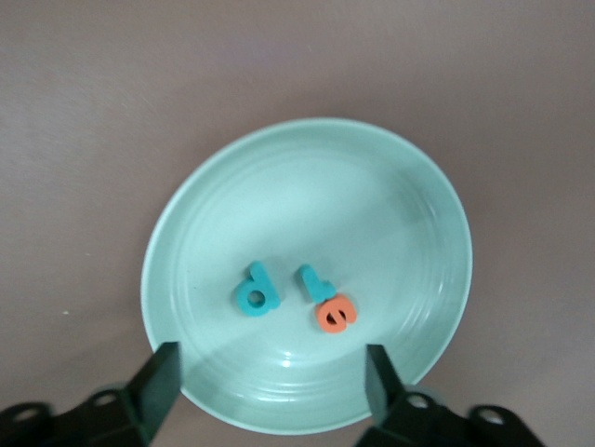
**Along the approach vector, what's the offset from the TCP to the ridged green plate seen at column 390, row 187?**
0.069 m

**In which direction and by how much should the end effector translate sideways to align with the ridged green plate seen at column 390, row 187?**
right by 0.068 m

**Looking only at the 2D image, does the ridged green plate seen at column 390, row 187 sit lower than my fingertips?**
no

